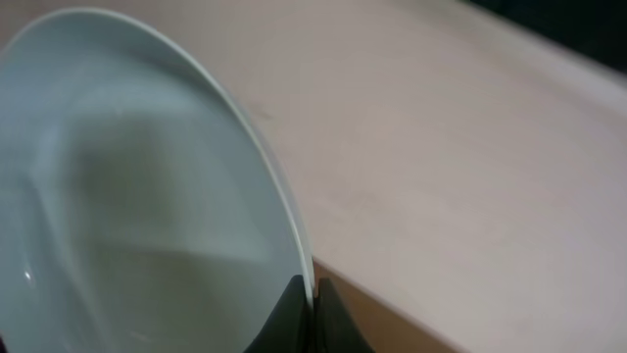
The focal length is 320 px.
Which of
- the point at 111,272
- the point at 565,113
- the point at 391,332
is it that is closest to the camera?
the point at 111,272

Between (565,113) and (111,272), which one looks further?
(565,113)

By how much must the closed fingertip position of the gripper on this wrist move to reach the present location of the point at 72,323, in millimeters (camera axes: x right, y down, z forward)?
(-109, 33, 49)

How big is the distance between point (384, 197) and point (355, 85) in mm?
152

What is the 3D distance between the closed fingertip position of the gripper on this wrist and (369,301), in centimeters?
43.5

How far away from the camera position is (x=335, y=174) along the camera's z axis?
44.1cm

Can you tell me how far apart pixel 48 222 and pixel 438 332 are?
0.51m

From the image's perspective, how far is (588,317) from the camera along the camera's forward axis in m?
0.39

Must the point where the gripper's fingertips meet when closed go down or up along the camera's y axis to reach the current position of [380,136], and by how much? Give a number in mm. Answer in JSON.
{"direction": "up", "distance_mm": 84}

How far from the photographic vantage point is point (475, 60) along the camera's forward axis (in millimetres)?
354

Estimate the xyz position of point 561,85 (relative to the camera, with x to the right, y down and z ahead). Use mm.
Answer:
(267, -95, 334)

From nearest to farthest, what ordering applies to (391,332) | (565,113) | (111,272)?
(111,272)
(565,113)
(391,332)

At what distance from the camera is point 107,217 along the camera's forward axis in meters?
0.14

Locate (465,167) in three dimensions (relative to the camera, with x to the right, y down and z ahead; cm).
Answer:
(18.8, -1.0, 38.4)

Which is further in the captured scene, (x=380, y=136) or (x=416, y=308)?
(x=416, y=308)

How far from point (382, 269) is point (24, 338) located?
40.8 centimetres

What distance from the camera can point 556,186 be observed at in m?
0.36

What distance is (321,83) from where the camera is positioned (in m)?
0.41

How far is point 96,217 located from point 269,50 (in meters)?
0.34

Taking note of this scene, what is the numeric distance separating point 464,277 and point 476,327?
8.7 centimetres

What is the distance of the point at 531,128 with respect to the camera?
1.153 feet

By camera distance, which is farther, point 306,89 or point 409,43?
point 306,89

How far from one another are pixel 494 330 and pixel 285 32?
19.63 inches

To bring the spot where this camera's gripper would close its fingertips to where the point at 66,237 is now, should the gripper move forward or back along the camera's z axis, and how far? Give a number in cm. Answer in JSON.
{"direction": "forward", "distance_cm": 5.2}

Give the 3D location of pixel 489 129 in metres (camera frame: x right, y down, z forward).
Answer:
(0.206, -0.052, 0.365)

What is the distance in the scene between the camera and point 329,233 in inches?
18.82

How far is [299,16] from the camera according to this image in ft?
1.31
